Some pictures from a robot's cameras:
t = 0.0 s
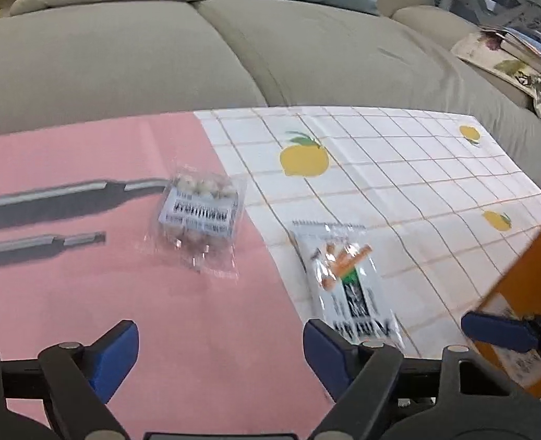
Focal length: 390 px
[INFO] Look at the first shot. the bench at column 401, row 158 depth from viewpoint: 16.8in
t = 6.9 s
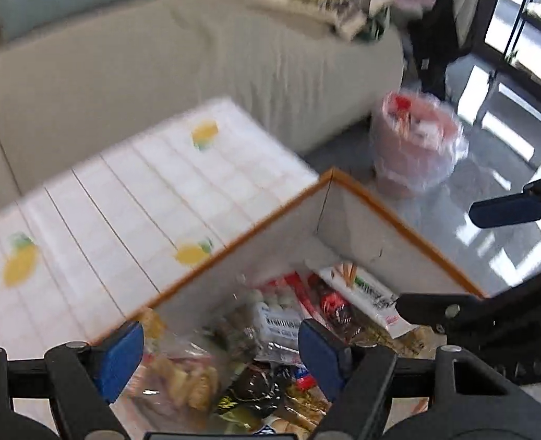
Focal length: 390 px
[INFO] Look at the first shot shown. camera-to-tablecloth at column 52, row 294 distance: 8.5in
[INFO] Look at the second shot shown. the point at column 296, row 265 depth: 17.8in
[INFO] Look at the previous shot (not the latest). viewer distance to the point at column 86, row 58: 18.1in
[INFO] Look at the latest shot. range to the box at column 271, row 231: 14.9in
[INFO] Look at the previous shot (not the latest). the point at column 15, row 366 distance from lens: 3.0in
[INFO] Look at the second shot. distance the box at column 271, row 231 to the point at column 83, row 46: 26.3in
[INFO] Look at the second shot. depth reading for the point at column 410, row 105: 39.9in
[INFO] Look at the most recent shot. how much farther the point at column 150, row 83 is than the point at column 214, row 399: 13.3in
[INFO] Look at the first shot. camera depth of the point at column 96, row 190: 11.4in
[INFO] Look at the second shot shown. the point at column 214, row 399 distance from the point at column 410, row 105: 37.6in
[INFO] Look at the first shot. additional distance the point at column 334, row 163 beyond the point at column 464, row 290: 3.7in
